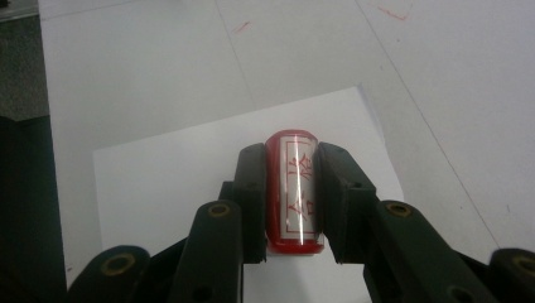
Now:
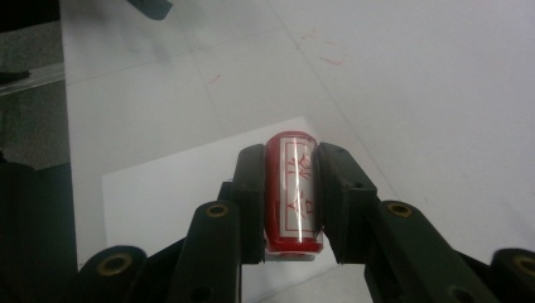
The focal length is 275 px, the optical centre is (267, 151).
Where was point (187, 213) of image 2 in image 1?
hidden
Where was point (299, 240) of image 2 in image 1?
moved
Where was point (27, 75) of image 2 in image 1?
[6, 4]
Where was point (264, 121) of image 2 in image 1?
[306, 91]
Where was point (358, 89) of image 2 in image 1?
[427, 55]
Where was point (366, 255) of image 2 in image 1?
on the gripper
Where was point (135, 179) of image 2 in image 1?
[138, 159]
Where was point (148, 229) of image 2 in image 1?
[156, 227]
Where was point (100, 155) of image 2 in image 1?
[90, 123]
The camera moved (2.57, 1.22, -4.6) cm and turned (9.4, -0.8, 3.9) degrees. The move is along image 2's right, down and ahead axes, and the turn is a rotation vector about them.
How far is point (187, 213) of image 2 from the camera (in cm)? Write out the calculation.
Match in image 1: hidden, so can't triangulate
Depth by eye ~ 17.3 cm
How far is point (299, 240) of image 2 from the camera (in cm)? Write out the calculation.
Match in image 1: it moved, so can't triangulate
Depth by eye ~ 8.2 cm
